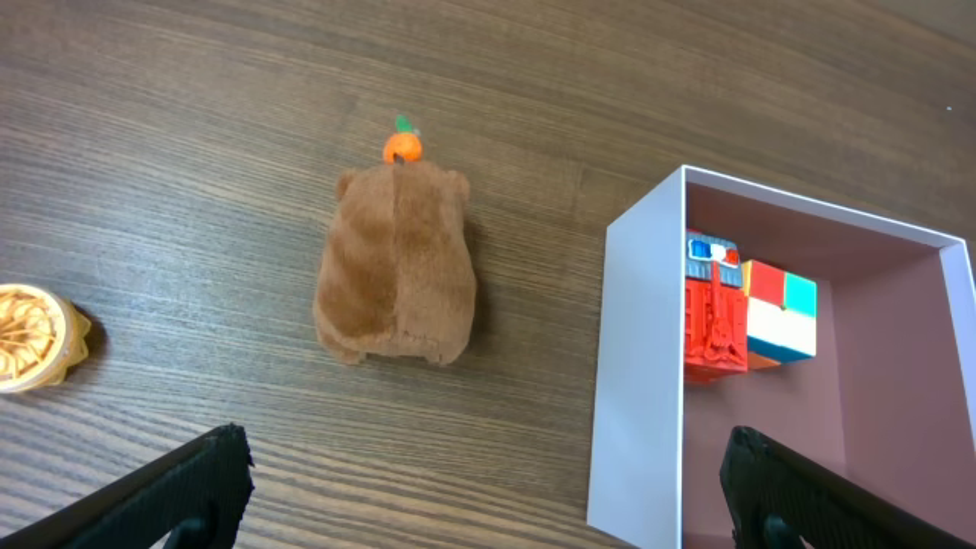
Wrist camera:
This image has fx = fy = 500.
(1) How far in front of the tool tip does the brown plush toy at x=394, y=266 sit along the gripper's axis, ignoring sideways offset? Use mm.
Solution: approximately 125 mm
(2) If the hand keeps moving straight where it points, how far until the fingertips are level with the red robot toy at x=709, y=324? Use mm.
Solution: approximately 154 mm
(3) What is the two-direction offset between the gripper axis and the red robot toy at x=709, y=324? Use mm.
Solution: 118 mm to the right, then 66 mm down
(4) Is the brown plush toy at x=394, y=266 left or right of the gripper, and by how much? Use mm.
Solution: 41 mm to the left
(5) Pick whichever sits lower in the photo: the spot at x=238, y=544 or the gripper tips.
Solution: the spot at x=238, y=544
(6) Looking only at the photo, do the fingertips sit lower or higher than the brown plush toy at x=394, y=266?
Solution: lower
